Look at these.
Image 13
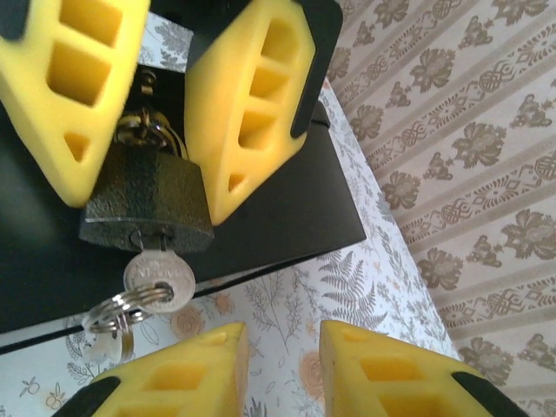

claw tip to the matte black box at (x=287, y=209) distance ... 7 cm.
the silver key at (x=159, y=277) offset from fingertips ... Left: 3 cm, then up: 2 cm, then back: 0 cm.
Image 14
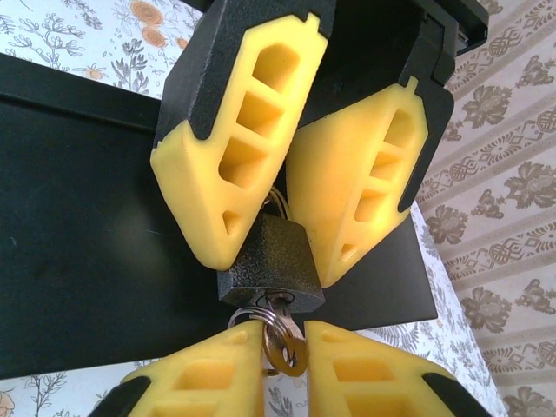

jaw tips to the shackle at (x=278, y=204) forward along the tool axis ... 4 cm.
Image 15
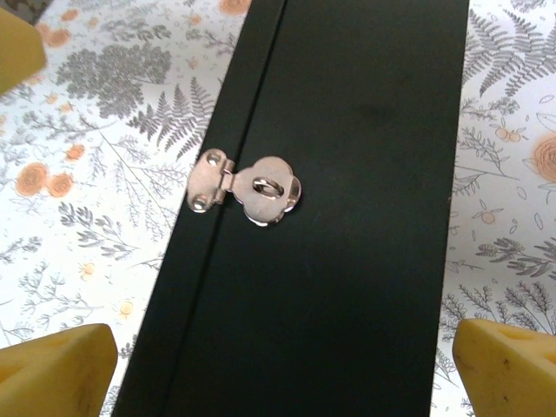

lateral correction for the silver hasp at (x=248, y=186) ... Left: 1 cm.
